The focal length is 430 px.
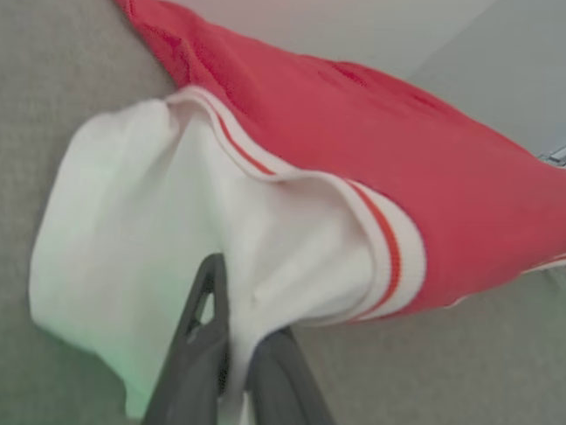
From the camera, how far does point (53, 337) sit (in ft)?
0.452

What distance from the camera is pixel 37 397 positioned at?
127 mm

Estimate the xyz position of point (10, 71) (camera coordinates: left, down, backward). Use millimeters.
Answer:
(130, -68, -189)

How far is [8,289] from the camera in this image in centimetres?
13.9

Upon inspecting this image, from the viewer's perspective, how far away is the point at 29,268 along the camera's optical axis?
0.148 meters

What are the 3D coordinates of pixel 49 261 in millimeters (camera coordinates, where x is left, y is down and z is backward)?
(85, 18, -148)

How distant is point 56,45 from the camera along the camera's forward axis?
8.30 inches

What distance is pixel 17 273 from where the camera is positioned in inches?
5.69

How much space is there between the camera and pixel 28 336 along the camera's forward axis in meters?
0.135

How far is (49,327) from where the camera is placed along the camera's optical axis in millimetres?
137

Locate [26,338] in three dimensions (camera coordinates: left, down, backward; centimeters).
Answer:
(8.5, 4.2, -13.4)

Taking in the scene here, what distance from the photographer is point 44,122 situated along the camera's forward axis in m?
0.185
